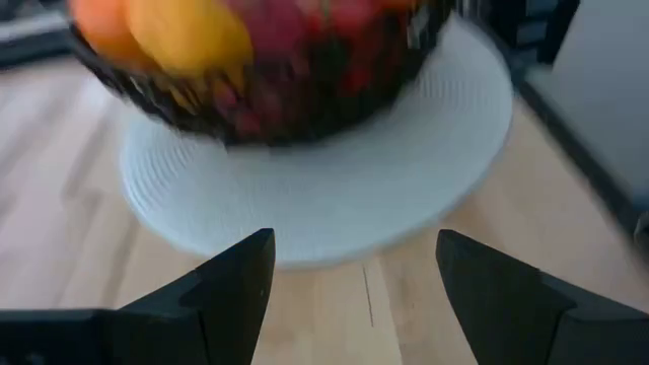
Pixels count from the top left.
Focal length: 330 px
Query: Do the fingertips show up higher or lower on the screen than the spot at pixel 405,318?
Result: higher
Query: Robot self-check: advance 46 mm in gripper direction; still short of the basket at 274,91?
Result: yes
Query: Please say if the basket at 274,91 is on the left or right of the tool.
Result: left
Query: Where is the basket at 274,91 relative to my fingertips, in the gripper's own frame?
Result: left 43 mm, up 41 mm, forward 113 mm
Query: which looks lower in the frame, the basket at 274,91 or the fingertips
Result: the fingertips
